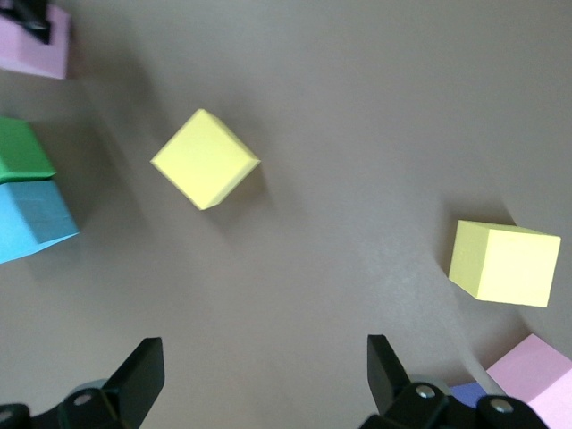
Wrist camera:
Scanning the photo from the right edge inward, does the yellow block seen at x=206, y=160 show up later than the purple block seen at x=533, y=373?
Answer: Yes.
Which side edge of the frame is the light blue block seen at x=37, y=221 closest to: left or right?
Answer: Left.
Treating the picture as a map oriented with south at the top, which is further south: the purple block seen at x=533, y=373 or the yellow block seen at x=206, y=160?
Answer: The yellow block.
Suppose the camera faces due south. Is the yellow block seen at x=206, y=160 on the west or east side of the yellow cube seen at x=503, y=263?
Answer: East.
If the two objects switched spots, which would shift right in the camera's view, the light blue block seen at x=37, y=221 or the yellow cube seen at x=503, y=263?
Answer: The light blue block.
